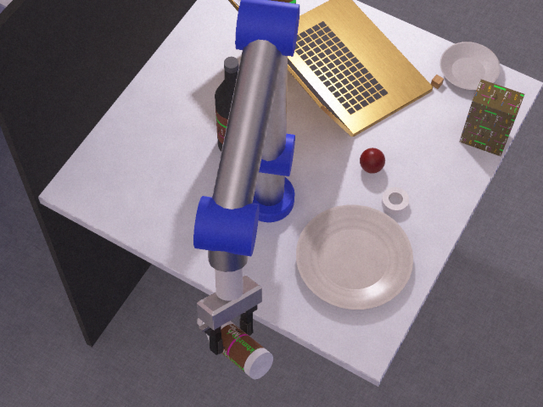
Q1. How far is the laptop at (x=352, y=67) to the plate at (x=354, y=257)? [cm] Digits only.
A1. 50

Q2. How far is the box at (x=491, y=117) to pixel (x=384, y=231)? [cm] Digits only.
A2. 34

Q3. How far is the ball at (x=372, y=160) to pixel (x=463, y=55)? [cm] Digits only.
A3. 41

Q4. How far is pixel (x=170, y=240) to pixel (x=334, y=279)? [cm] Digits only.
A4. 37

Q5. How far is pixel (x=416, y=269) to pixel (x=299, y=245)? [cm] Digits only.
A5. 25

Q6. How far is the laptop at (x=352, y=67) from where the picture was taken? [cm] Digits only.
A6. 241

Q7. How far does the camera sit from the ball at (x=372, y=160)? [cm] Digits only.
A7. 223

Q8. How far off is the plate at (x=354, y=257) from whoever took this picture? [cm] Digits only.
A8. 216

